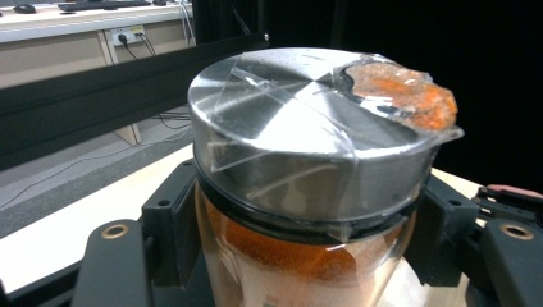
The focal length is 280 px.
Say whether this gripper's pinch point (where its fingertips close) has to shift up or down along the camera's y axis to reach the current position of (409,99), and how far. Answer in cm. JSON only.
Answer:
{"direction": "up", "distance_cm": 2.0}

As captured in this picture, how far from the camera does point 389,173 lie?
5.2 centimetres

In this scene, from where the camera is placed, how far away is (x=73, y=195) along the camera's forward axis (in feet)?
4.384

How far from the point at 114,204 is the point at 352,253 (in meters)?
0.469

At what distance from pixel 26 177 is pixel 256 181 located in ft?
6.229

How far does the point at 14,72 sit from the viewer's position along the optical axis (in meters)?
1.104

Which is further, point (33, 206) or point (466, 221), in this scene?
point (33, 206)

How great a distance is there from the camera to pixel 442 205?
0.072 m

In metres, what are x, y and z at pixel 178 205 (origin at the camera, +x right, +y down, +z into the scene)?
(-0.025, 0.014, 0.074)

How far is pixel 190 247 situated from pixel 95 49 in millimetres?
1556

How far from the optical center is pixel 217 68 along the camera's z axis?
0.269 feet

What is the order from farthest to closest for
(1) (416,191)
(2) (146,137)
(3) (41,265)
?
(2) (146,137) > (3) (41,265) > (1) (416,191)

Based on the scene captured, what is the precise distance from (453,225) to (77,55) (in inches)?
62.11

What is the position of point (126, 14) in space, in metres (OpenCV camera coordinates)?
(-0.733, -0.703, 1.391)

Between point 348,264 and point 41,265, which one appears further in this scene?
point 41,265

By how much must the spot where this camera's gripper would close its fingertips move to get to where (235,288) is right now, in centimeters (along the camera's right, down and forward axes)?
(-1.9, 2.9, -3.8)

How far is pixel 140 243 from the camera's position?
0.062 meters

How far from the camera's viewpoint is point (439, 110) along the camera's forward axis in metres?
0.060

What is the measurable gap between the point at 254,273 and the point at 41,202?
5.375 feet

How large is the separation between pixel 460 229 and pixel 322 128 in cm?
5.0

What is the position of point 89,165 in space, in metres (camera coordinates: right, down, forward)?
(-1.014, 0.065, 1.534)

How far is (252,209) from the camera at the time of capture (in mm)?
59

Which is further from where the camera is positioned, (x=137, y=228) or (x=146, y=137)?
(x=146, y=137)

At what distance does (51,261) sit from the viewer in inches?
14.05

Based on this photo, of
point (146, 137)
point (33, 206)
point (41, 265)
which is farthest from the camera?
point (146, 137)

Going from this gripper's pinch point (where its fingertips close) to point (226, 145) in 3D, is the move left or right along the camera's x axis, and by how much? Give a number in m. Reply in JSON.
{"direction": "left", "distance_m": 0.018}

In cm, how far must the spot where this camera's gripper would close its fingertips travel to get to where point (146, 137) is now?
187.7
